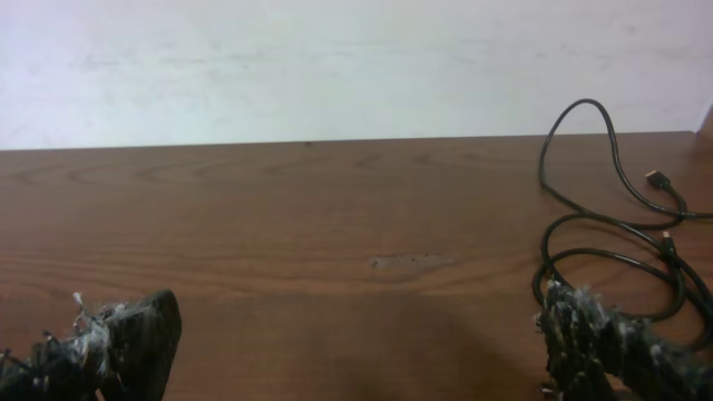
camera to the white wall located at (335, 67) distance pls
1: 110 cm
2: 57 cm

2

Compare the depth of the point at (117, 106) and the point at (594, 245). Which is farther?
1: the point at (594, 245)
2: the point at (117, 106)

2

Could you tell me how far apart the white wall located at (335, 67) and the point at (253, 302) really are?
1: 39 cm
2: 25 cm

1

